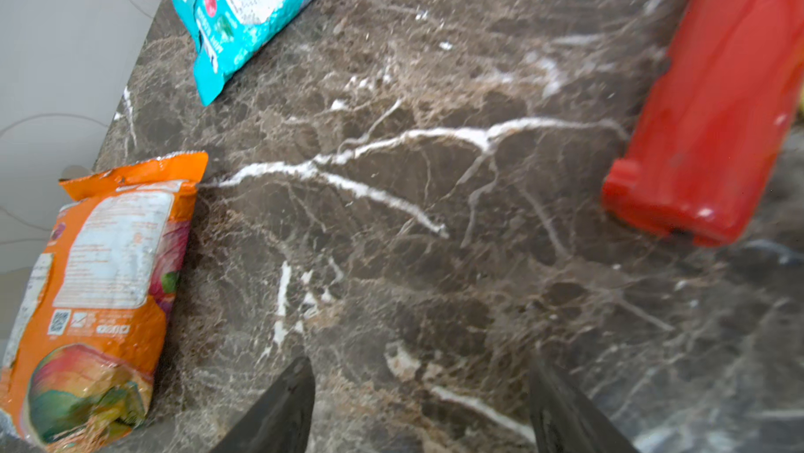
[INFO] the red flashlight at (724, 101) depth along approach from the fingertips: 28 millimetres.
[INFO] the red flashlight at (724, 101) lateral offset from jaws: 89 millimetres right.
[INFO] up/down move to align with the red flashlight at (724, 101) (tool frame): 74 millimetres up.
